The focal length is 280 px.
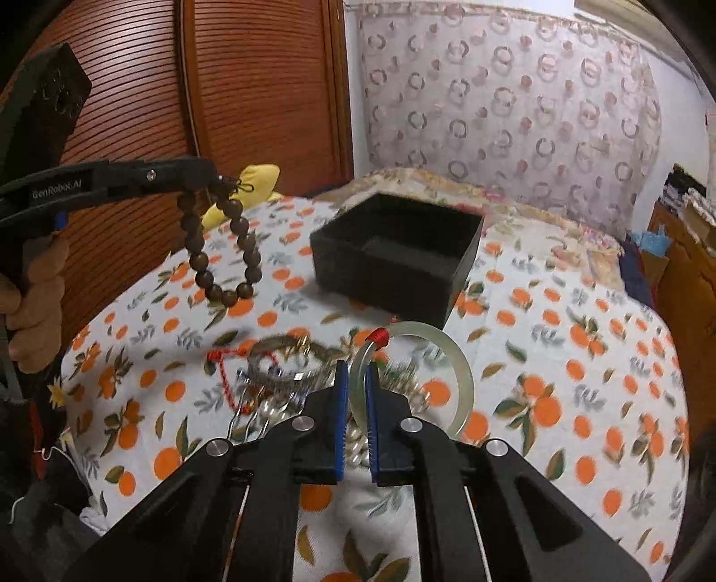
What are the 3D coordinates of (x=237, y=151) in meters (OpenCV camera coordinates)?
(-0.410, -0.520, 0.783)

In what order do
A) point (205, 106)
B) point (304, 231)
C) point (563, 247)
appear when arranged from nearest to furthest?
1. point (304, 231)
2. point (205, 106)
3. point (563, 247)

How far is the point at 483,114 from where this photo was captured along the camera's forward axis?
4.714ft

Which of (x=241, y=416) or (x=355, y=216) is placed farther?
(x=355, y=216)

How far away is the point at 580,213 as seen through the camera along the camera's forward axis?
4.637 ft

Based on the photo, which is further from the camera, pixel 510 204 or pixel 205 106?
pixel 510 204

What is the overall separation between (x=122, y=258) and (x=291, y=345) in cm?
76.6

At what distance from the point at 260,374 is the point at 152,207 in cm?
80.5

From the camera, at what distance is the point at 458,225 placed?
27.4 cm

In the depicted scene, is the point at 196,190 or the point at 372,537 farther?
the point at 196,190

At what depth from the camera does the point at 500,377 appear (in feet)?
0.594

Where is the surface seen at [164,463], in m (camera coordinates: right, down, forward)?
(-0.137, 0.115, 0.136)

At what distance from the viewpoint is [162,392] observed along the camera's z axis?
0.181 meters

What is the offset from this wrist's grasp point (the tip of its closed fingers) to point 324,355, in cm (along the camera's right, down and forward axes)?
(-2.6, 0.5, 7.9)

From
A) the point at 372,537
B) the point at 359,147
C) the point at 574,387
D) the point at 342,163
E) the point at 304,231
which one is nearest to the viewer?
the point at 372,537

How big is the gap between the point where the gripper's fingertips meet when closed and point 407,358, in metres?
0.082

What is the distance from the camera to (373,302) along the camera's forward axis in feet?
0.789

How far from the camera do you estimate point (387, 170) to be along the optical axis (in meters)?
1.333

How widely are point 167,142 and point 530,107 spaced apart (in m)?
2.016

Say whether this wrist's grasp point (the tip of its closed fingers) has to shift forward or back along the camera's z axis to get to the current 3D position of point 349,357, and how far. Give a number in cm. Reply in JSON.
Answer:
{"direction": "forward", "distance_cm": 7.7}

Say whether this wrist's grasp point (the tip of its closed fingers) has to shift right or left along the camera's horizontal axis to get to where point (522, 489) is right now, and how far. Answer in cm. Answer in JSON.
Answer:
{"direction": "right", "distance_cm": 4.2}

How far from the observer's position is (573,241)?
34.10 inches

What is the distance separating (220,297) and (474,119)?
6.751 feet

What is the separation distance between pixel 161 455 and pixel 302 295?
0.636ft

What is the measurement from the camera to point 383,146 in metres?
2.009

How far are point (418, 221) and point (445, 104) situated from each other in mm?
1898

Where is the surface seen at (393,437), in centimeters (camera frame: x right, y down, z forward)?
(1.1, 4.0, 7.5)
